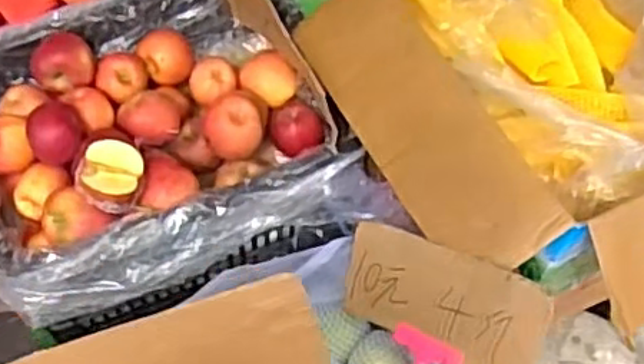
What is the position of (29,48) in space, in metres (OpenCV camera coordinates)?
(-0.414, -0.189, 1.176)

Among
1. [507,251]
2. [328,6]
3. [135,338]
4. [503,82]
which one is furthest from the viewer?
[328,6]

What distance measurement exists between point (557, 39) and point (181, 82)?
52.5cm

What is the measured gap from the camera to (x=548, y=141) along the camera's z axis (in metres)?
0.98

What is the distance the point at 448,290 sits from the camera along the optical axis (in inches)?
36.54

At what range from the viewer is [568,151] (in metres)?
0.97

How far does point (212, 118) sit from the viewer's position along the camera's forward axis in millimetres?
1110

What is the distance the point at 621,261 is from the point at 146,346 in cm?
50.6

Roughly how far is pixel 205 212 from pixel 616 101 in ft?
1.75

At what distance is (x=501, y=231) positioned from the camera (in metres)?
0.91

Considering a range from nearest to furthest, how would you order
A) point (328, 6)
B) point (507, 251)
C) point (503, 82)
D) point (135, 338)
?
point (135, 338), point (507, 251), point (503, 82), point (328, 6)

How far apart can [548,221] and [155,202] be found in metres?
0.46

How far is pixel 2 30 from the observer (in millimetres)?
1143

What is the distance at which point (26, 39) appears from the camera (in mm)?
1164

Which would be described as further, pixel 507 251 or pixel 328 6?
pixel 328 6

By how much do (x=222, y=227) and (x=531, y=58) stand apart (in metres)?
0.44

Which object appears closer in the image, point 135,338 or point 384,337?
point 135,338

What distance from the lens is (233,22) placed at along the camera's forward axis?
1283 millimetres

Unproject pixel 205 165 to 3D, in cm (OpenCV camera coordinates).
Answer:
(-16.2, -2.3, 116.1)

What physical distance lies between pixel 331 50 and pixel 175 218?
11.48 inches

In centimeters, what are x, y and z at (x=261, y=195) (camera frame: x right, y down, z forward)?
(-7.6, 1.7, 104.3)

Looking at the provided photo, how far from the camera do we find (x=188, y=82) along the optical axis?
4.013 ft
